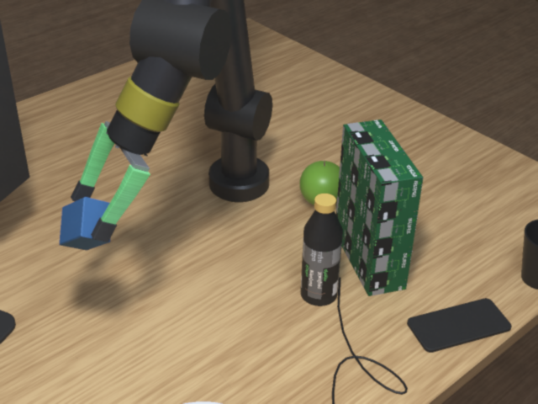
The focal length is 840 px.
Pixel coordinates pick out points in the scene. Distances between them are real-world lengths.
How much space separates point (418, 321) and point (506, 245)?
10.14 inches

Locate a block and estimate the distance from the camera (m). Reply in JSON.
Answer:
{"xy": [81, 223], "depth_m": 1.033}

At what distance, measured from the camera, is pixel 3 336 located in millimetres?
1209

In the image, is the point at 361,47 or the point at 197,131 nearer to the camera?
the point at 197,131

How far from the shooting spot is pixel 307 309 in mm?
1275

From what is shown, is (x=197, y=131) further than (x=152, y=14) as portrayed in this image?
Yes

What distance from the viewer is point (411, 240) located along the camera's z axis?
125.2cm

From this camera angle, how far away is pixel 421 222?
4.753ft

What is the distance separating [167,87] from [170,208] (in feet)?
1.689

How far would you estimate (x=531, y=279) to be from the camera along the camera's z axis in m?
1.311

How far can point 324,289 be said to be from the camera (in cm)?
126.0

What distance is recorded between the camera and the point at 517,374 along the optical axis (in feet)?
7.901

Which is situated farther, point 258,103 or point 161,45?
point 258,103

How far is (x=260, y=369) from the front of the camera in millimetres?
1177

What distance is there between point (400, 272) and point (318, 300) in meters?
0.133

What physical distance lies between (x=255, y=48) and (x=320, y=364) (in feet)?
3.207

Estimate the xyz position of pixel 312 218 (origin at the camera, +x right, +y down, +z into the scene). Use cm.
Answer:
(6.2, 2.3, 121.0)

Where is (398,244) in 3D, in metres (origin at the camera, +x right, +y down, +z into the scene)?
(0.192, 0.063, 1.250)
